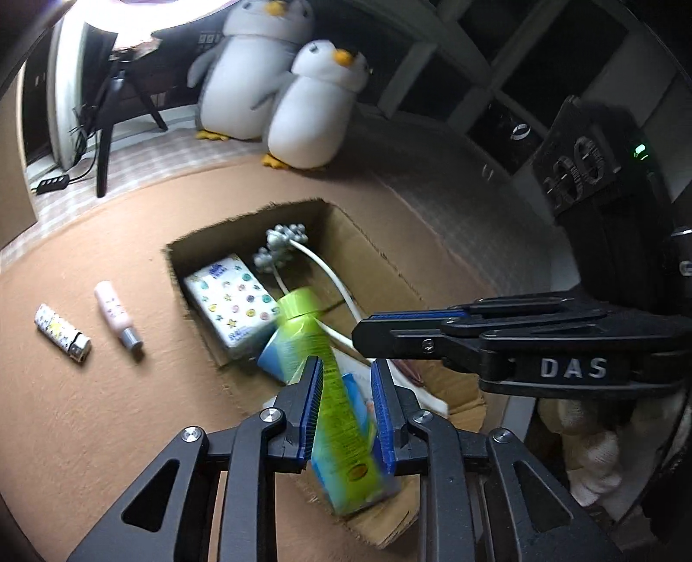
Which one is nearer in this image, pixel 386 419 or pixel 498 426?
pixel 386 419

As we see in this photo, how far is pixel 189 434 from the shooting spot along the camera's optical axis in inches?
2.47

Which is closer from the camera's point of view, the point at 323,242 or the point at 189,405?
the point at 189,405

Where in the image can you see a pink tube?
(116,313)

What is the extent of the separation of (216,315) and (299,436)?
0.447 feet

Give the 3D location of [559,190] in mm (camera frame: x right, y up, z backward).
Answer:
(110, 55, -98)

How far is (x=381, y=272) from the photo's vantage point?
0.813 ft

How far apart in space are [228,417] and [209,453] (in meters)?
0.133

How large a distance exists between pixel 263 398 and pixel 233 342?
52 mm

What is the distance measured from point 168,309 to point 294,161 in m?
0.266

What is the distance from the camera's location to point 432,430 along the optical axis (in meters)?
0.071

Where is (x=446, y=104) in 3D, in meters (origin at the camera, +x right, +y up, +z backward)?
(0.493, 0.951, -1.005)

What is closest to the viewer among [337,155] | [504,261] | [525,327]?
[525,327]

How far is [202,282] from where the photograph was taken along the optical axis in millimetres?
185

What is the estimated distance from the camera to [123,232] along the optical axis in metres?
0.205

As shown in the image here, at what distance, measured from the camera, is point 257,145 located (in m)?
0.371

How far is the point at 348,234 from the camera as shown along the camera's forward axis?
0.256m

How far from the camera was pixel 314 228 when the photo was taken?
27.3 centimetres
